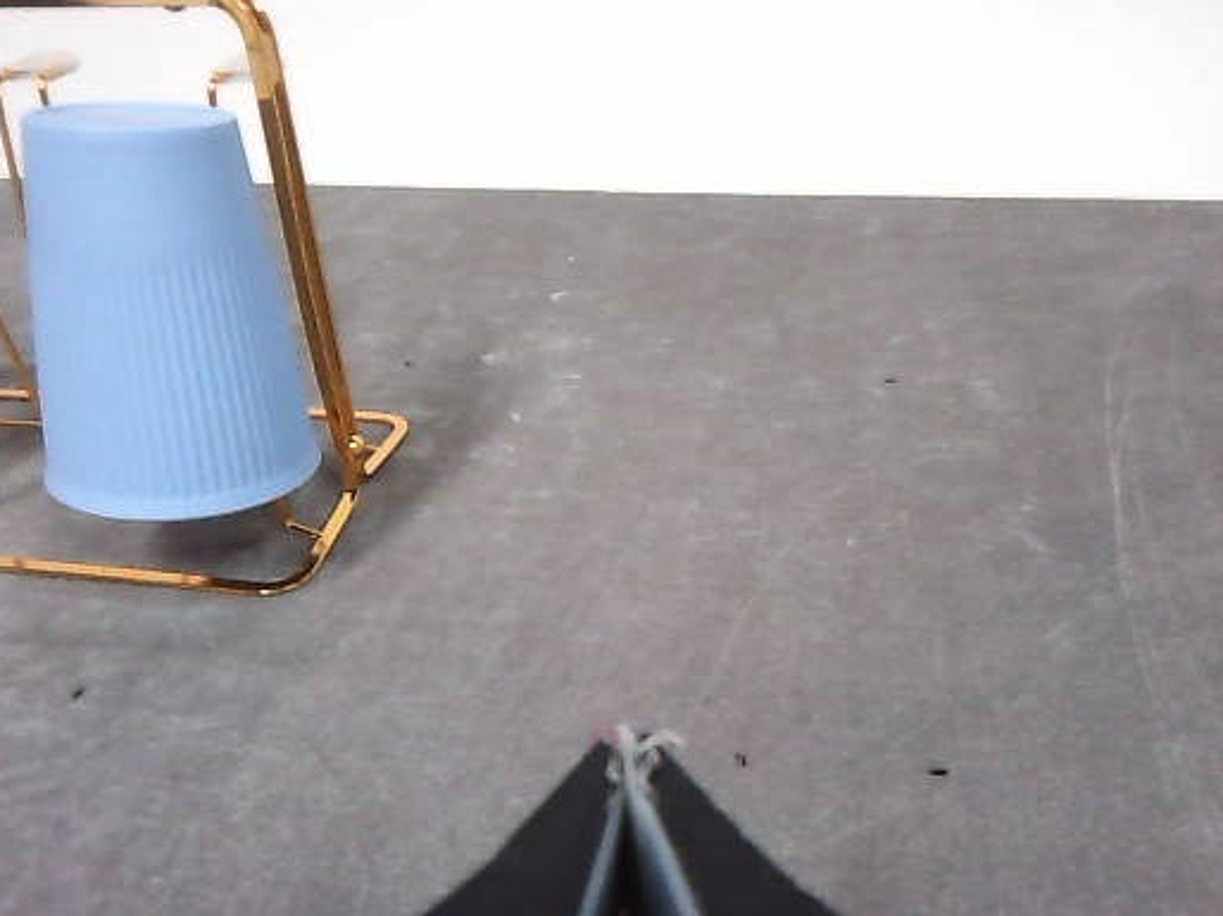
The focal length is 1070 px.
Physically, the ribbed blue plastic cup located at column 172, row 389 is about 11.5 centimetres in length.
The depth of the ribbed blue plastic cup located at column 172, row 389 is 30.5 centimetres.
